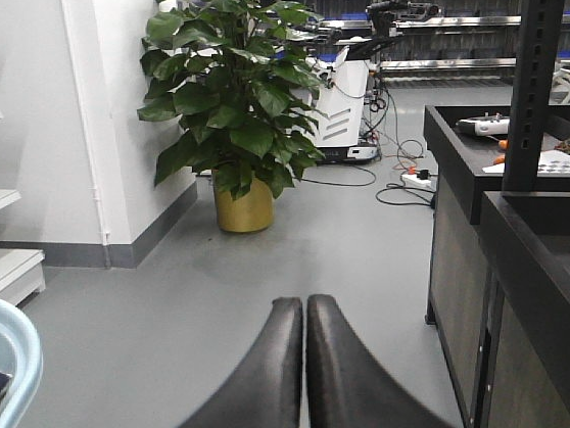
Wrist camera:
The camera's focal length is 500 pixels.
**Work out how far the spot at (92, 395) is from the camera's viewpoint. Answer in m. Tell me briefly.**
The distance from the camera to the spot at (92, 395) is 1.55 meters.

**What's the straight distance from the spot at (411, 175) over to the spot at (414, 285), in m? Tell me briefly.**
The distance from the spot at (411, 175) to the spot at (414, 285) is 1.46 meters.

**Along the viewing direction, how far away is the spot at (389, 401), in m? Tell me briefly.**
The spot at (389, 401) has a depth from the camera of 0.08 meters.

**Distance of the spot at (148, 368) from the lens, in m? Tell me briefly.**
Along the camera's viewing axis, the spot at (148, 368) is 1.65 meters out.

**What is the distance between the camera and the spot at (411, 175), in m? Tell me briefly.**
The spot at (411, 175) lies at roughly 3.39 meters from the camera.

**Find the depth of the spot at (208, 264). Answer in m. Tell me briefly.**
The camera is separated from the spot at (208, 264) by 2.32 meters.

